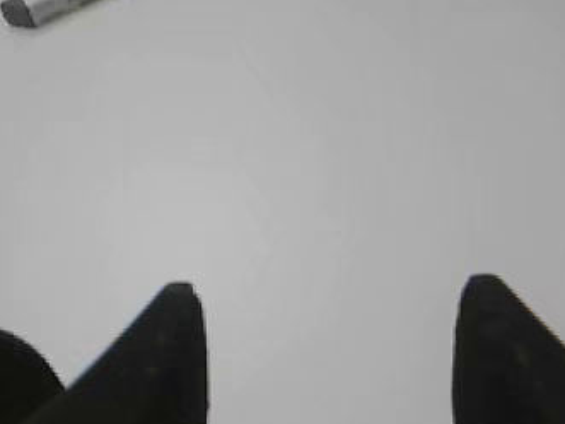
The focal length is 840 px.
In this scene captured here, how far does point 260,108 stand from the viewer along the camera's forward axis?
388 mm

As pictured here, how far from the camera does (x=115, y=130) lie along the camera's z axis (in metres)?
0.385

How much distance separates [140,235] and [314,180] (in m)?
0.078

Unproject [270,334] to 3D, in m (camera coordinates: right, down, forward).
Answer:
(-0.005, 0.049, 0.342)

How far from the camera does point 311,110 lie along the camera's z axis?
38.8 centimetres

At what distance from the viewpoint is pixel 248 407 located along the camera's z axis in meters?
0.330

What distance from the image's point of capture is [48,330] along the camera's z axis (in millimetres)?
346

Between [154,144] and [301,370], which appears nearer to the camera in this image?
[301,370]

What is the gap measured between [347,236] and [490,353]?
0.259 metres

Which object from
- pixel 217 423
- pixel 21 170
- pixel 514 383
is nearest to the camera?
pixel 514 383

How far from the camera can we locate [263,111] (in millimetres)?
388

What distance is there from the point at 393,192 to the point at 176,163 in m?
0.097

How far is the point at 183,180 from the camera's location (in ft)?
1.224

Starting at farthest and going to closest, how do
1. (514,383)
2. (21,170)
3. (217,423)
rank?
1. (21,170)
2. (217,423)
3. (514,383)

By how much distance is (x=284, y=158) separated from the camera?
0.377m

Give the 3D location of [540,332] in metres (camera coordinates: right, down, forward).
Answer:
(0.031, 0.015, 0.101)

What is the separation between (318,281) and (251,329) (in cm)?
3.4

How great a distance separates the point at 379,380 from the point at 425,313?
0.034 meters

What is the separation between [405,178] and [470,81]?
0.063 metres

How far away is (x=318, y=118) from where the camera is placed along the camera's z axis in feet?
1.264

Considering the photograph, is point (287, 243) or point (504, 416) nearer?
point (504, 416)

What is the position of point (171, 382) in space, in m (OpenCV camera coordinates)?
(-0.013, 0.019, 0.098)

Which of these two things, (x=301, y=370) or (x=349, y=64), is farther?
(x=349, y=64)
